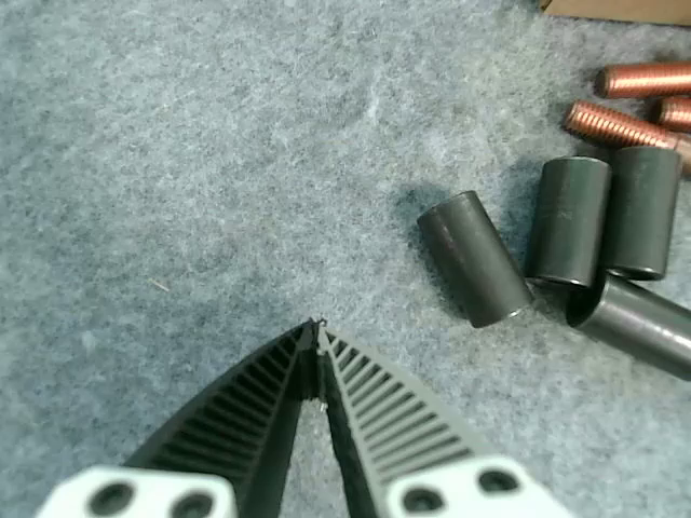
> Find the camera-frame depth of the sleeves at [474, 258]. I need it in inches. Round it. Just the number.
5
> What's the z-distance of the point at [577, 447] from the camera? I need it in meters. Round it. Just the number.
0.13
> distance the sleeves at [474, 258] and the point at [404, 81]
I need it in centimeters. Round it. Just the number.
6
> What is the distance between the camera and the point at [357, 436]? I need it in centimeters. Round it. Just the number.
9
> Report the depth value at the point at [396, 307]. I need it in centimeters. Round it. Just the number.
14
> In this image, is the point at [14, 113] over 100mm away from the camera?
yes
